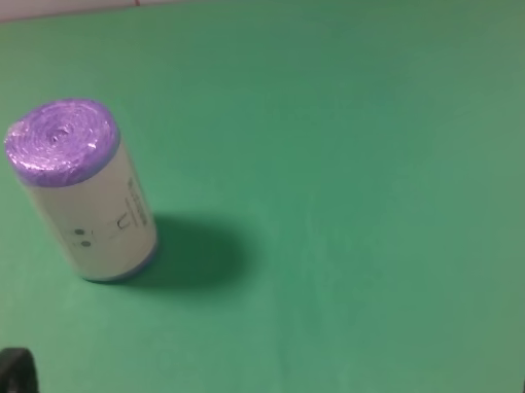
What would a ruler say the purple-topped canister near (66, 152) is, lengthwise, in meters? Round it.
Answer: roughly 0.13 m
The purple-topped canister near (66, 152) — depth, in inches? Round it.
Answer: roughly 14 in
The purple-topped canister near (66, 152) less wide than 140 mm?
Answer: yes
